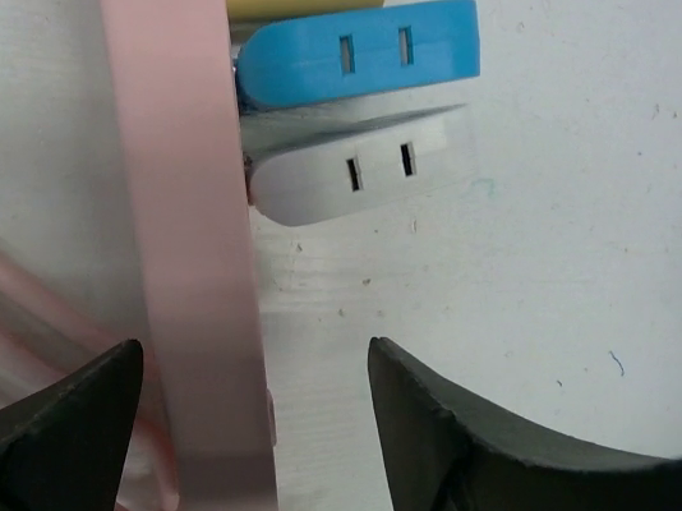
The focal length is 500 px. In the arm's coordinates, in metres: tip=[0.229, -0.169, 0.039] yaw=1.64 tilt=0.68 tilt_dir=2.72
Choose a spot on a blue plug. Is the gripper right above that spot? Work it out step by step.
Blue plug: pixel (317, 59)
Spot straight below the gripper: (256, 346)
Error right in the picture ~ 0.002 m
Error up in the picture ~ 0.076 m
Picture right, in the arm's axes = (cos(yaw), sin(yaw)) = (cos(1.64), sin(1.64)) = (-0.069, 0.998)
Picture up, in the arm's axes = (-sin(yaw), cos(yaw)) = (-0.998, -0.069)
Move = error right * picture right + error up * picture up = 0.002 * (-0.069, 0.998) + 0.076 * (-0.998, -0.069) = (-0.076, -0.003) m
Goal = tip + move = (0.229, -0.169) + (-0.076, -0.003) = (0.153, -0.172) m
Length of the move = sqrt((-0.076)**2 + (-0.003)**2) = 0.076 m
Lined up (within 0.02 m)? 0.076 >= 0.02, so no
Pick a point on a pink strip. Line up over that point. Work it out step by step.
Pink strip: pixel (164, 1)
Spot straight below the gripper: (256, 346)
Error right in the picture ~ -0.025 m
Error up in the picture ~ 0.088 m
Picture right, in the arm's axes = (cos(yaw), sin(yaw)) = (cos(1.64), sin(1.64)) = (-0.069, 0.998)
Picture up, in the arm's axes = (-sin(yaw), cos(yaw)) = (-0.998, -0.069)
Move = error right * picture right + error up * picture up = -0.025 * (-0.069, 0.998) + 0.088 * (-0.998, -0.069) = (-0.086, -0.031) m
Goal = tip + move = (0.229, -0.169) + (-0.086, -0.031) = (0.143, -0.200) m
Length of the move = sqrt((-0.086)**2 + (-0.031)**2) = 0.091 m
Lined up before the move (within 0.02 m)? 0.091 >= 0.02, so no
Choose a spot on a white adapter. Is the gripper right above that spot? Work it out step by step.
White adapter: pixel (408, 155)
Spot straight below the gripper: (256, 346)
Error right in the picture ~ 0.023 m
Error up in the picture ~ 0.058 m
Picture right, in the arm's axes = (cos(yaw), sin(yaw)) = (cos(1.64), sin(1.64)) = (-0.069, 0.998)
Picture up, in the arm's axes = (-sin(yaw), cos(yaw)) = (-0.998, -0.069)
Move = error right * picture right + error up * picture up = 0.023 * (-0.069, 0.998) + 0.058 * (-0.998, -0.069) = (-0.059, 0.019) m
Goal = tip + move = (0.229, -0.169) + (-0.059, 0.019) = (0.170, -0.150) m
Length of the move = sqrt((-0.059)**2 + 0.019**2) = 0.062 m
Lined up (within 0.02 m)? 0.062 >= 0.02, so no
